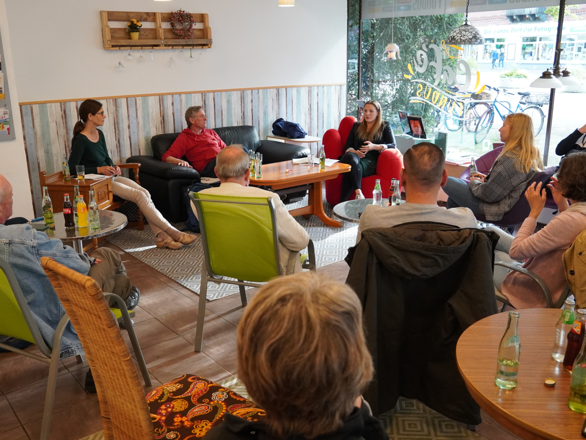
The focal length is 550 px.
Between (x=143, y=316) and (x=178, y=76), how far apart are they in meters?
3.57

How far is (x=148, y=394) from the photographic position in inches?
78.4

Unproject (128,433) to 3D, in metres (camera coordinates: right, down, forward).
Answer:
(-0.54, 0.69, 1.80)

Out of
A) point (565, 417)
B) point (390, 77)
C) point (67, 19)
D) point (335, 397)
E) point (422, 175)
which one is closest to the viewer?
point (335, 397)

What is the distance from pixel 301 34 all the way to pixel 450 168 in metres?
2.75

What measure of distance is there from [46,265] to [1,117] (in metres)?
2.78

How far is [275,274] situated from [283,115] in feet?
15.8

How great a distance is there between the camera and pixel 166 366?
316cm

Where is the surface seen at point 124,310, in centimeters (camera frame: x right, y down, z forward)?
(-81, 43, 264)

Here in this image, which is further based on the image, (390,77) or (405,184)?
(390,77)

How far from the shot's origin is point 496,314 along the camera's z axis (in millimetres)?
2132

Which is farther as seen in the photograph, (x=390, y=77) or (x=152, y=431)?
(x=390, y=77)

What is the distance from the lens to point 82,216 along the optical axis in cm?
338

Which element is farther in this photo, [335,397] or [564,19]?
[564,19]

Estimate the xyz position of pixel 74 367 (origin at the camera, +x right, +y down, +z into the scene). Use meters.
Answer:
(-1.26, 0.85, 3.18)

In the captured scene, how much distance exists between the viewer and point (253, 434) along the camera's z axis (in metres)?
1.12

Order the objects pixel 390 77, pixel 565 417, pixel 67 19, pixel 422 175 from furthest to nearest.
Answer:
pixel 390 77, pixel 67 19, pixel 422 175, pixel 565 417

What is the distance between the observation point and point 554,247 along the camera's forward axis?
104 inches

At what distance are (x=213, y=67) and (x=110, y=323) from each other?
215 inches

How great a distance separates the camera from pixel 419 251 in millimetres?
2107

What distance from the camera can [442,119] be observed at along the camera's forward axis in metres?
7.14

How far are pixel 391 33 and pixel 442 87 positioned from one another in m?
1.15

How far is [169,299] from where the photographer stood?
13.3 ft
